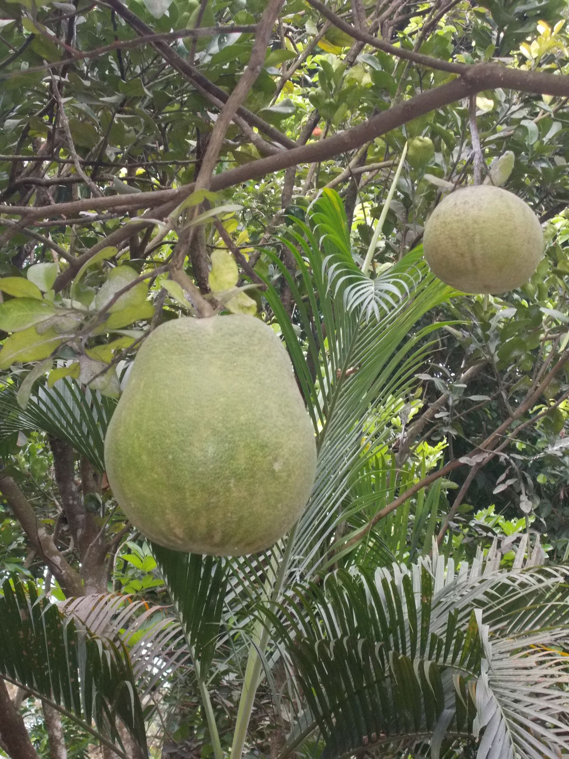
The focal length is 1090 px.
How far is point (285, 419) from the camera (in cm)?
89.8
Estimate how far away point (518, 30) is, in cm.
150.7
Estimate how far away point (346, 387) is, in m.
1.550
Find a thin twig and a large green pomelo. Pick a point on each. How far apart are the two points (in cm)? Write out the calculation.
Thin twig: pixel (70, 140), depth ≈ 129.7 cm
Large green pomelo: pixel (212, 437), depth ≈ 87.6 cm
Difference across the image ≈ 38.5 cm
Depth difference = 129.7 - 87.6 = 42.1 cm
Straight-line distance = √(difference across the image² + depth difference²) = √(38.5² + 42.1²) = 57.0 cm
